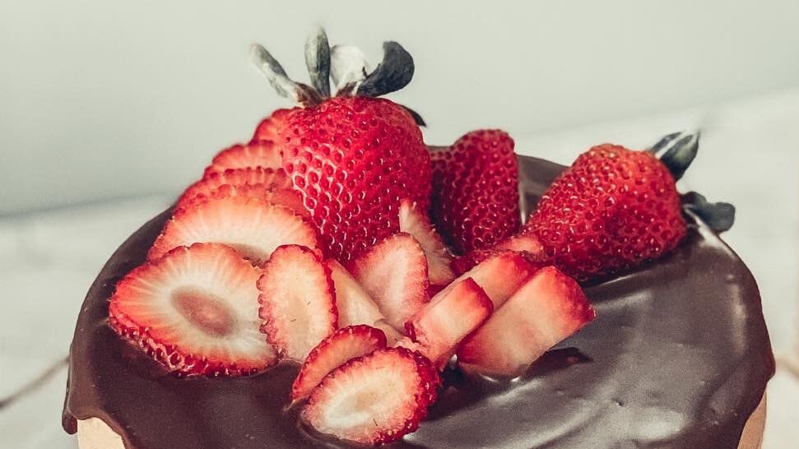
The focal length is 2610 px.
**What is the real-world size of the whole strawberry at (350, 145) at its longest?**
0.055 metres.

**Tell me the width of the whole strawberry at (350, 145) in the real world.**
0.035 metres.

**Estimate the distance between the camera and the chocolate ganache topping at (473, 437).**
0.623 metres.

